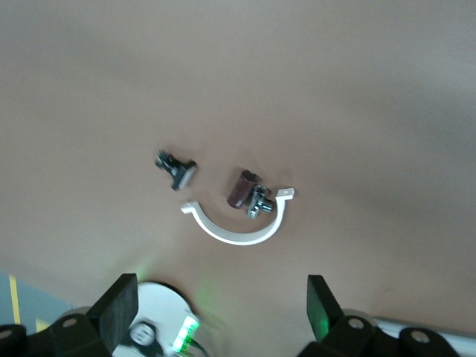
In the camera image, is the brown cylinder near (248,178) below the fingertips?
no
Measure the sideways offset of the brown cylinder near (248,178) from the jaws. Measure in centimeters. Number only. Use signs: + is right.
2.3
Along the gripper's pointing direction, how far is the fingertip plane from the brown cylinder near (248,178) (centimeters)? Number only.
29.8
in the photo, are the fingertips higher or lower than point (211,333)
higher
